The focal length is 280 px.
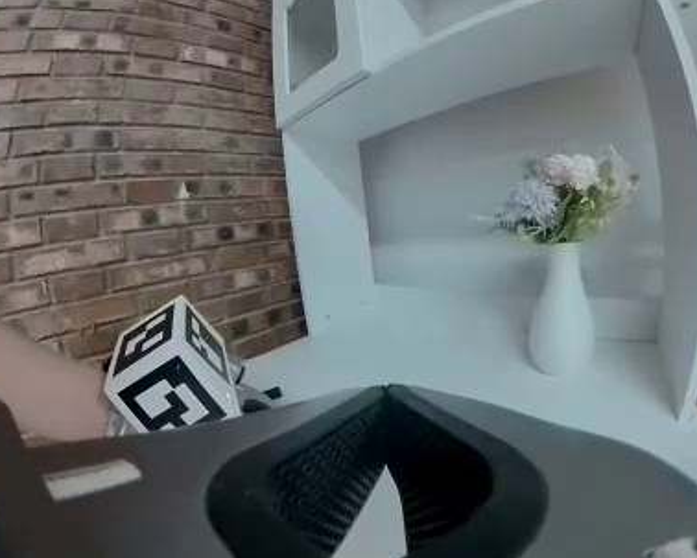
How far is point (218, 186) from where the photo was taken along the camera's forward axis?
64.2cm

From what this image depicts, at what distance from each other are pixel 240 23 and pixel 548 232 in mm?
938

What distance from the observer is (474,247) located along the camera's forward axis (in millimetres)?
646

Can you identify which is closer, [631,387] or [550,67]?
[631,387]

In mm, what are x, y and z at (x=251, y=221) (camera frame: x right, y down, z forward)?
(-256, -146, 711)

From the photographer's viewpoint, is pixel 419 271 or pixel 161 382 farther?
pixel 419 271

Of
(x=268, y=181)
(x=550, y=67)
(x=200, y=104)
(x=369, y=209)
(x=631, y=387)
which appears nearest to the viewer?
(x=631, y=387)

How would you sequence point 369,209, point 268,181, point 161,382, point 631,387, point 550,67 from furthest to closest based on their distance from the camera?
point 369,209
point 268,181
point 550,67
point 631,387
point 161,382

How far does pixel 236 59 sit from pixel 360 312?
2.594 ft

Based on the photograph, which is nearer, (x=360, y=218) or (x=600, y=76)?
(x=600, y=76)

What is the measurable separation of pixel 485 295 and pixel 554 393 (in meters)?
0.28

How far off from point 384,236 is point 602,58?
69.9cm

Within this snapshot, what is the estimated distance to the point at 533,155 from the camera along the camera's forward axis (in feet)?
1.60

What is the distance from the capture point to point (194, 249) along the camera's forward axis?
620mm

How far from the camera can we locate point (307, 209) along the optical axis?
0.66 meters

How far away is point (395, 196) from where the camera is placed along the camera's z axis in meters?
0.78

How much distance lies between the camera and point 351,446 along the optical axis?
8.9cm

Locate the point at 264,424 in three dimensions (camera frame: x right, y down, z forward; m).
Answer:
(-0.027, 0.045, 0.082)

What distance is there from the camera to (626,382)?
27.1 centimetres

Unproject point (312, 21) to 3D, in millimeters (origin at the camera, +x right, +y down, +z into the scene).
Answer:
(-93, -536, 446)

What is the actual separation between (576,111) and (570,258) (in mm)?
366

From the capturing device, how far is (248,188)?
695 mm

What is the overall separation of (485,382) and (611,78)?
0.64 meters
